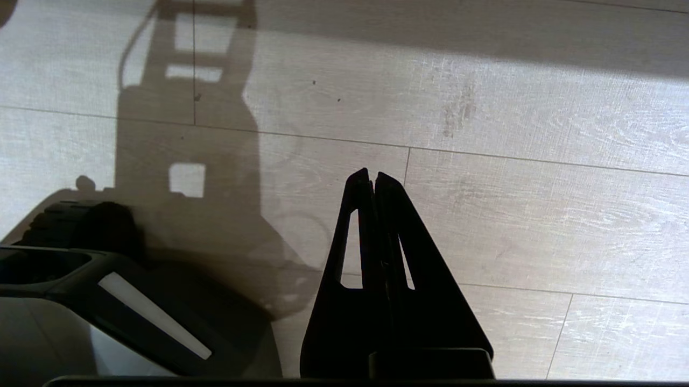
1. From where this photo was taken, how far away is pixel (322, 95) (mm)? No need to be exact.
446 millimeters
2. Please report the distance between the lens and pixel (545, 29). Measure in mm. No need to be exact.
420 millimeters
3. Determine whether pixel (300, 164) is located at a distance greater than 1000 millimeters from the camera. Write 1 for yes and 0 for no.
0
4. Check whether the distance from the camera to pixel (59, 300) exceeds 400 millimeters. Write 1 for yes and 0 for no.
0
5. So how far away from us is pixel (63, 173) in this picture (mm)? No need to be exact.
476 millimeters
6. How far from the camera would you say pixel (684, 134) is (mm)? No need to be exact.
455 millimeters
